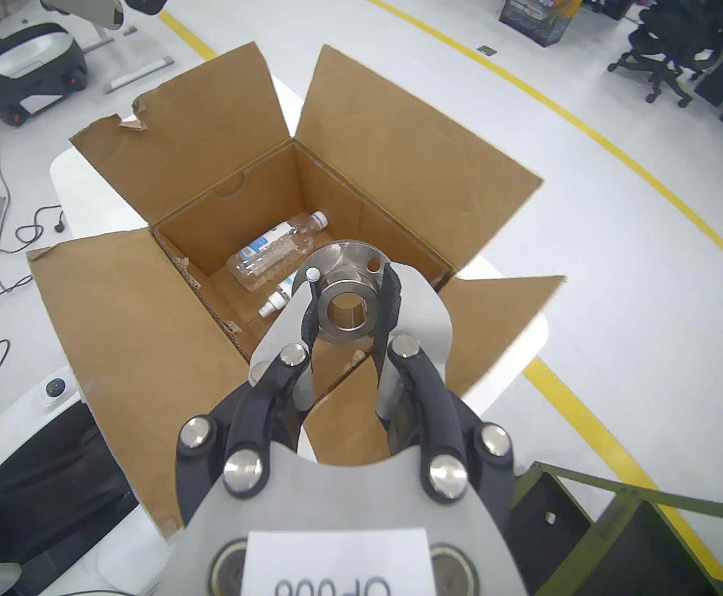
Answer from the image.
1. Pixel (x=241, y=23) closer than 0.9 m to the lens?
No.
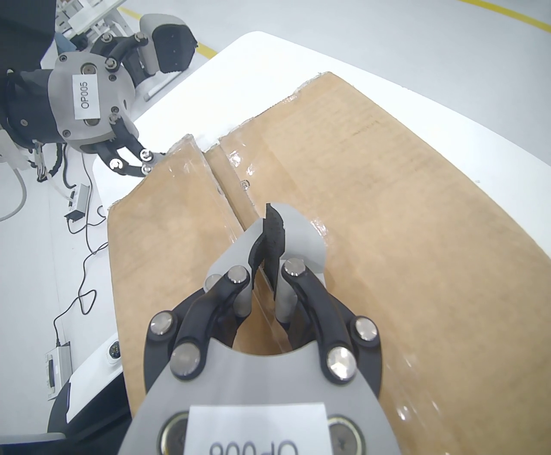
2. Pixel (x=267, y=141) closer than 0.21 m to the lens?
Yes.
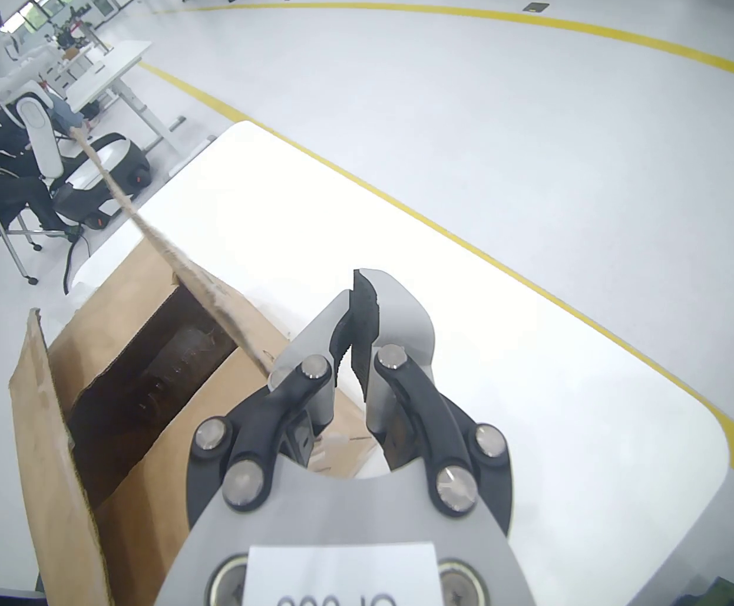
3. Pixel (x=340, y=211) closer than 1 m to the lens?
Yes.
